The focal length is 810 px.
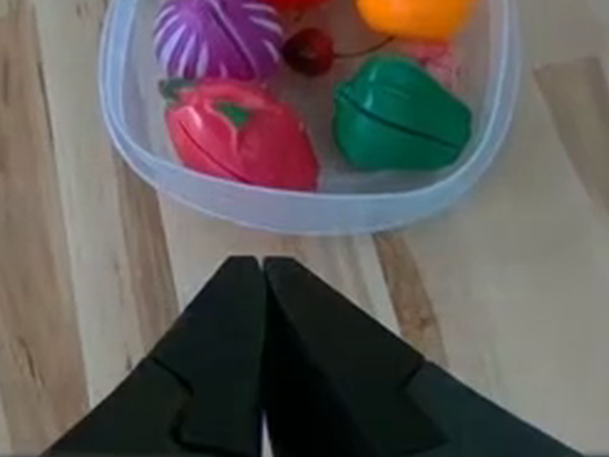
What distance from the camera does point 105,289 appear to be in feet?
1.138

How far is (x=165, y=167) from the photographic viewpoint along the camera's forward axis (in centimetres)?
34.7

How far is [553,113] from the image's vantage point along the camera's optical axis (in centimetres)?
37.6

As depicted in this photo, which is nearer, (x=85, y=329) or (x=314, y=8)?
(x=85, y=329)

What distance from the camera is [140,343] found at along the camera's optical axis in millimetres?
340

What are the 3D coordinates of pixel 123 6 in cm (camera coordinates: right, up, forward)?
(-9.2, 11.3, 39.3)

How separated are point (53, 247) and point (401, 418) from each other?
12.21 inches

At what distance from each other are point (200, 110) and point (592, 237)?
0.570 feet

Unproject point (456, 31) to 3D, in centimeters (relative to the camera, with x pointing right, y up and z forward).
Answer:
(6.4, 8.6, 35.2)

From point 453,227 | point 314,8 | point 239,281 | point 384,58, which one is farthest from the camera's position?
point 314,8

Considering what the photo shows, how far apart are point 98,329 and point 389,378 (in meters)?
0.286

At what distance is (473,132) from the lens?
37.1 cm

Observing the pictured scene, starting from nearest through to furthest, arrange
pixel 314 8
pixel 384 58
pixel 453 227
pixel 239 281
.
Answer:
pixel 239 281, pixel 384 58, pixel 453 227, pixel 314 8

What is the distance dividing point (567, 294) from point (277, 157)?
132 mm

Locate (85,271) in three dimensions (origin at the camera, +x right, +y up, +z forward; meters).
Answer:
(-0.097, -0.019, 0.349)

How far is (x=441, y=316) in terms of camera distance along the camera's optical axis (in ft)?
1.135

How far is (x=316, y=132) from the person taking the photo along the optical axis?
0.369m

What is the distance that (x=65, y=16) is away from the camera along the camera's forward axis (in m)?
0.391

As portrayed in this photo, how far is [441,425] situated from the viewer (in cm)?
6.6

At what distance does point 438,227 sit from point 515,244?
3.2 centimetres

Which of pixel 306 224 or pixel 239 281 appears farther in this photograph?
pixel 306 224

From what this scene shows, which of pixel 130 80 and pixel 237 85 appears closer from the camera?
pixel 237 85

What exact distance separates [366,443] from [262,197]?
27.0 centimetres
